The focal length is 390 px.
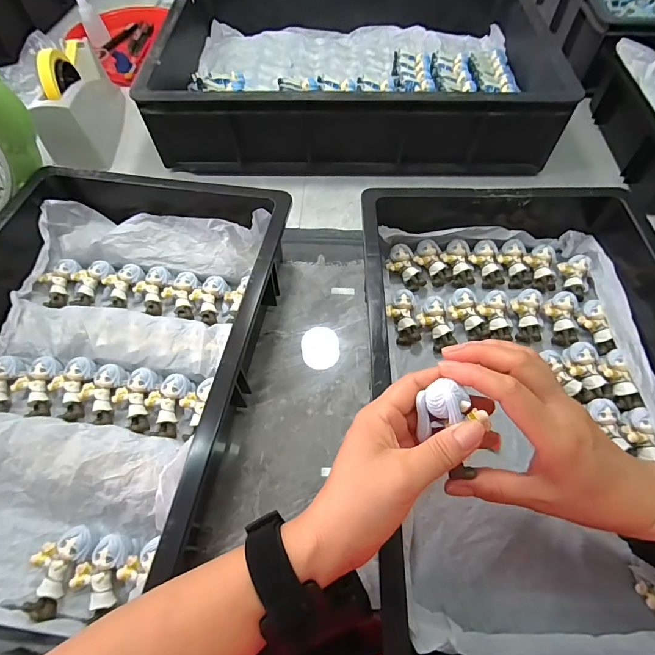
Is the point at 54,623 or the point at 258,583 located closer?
the point at 258,583

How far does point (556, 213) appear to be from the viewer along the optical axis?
0.502 m

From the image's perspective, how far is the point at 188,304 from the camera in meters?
0.439

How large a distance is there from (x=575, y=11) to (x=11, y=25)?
3.306 ft

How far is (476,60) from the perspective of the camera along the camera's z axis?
63.3 cm

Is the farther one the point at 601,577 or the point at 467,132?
the point at 467,132

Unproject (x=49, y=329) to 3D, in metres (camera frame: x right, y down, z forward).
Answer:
(-0.289, 0.001, 0.412)

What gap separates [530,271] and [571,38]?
0.525 meters

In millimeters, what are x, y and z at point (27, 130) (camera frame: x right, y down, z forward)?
(-330, -218, 434)

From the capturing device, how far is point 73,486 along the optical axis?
1.105ft

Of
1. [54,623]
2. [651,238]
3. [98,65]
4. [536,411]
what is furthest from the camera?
[98,65]

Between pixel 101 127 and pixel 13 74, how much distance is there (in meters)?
0.253

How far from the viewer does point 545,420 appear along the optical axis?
0.224 metres

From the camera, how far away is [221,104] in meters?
0.488

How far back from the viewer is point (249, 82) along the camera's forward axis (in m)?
0.637

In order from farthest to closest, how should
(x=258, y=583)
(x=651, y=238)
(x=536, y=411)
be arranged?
(x=651, y=238)
(x=536, y=411)
(x=258, y=583)

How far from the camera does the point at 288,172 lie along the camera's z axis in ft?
1.895

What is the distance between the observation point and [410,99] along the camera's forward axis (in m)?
0.489

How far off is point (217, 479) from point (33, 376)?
20.9cm

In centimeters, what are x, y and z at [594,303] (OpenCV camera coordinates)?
(29.8, -2.7, 42.3)

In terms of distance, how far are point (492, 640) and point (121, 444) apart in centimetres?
33.0

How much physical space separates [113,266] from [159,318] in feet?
0.353

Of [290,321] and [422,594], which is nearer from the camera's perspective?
[422,594]
